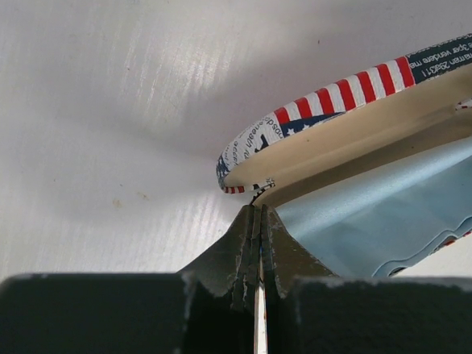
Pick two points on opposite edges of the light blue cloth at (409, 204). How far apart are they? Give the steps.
True size ≈ 4.5 cm
Edge pixels: (393, 163), (429, 254)
Size in pixels = √((429 - 393)² + (254 - 163)²) = 98 px
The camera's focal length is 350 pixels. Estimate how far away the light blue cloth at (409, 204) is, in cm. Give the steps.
Distance = focal length · true size / size in pixels = 350 · 4.5 / 98 = 16.1 cm
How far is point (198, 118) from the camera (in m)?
0.148
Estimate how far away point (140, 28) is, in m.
0.128
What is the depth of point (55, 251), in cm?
14.4
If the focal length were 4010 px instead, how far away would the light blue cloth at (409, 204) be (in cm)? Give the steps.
Distance = focal length · true size / size in pixels = 4010 · 4.5 / 98 = 184.1 cm
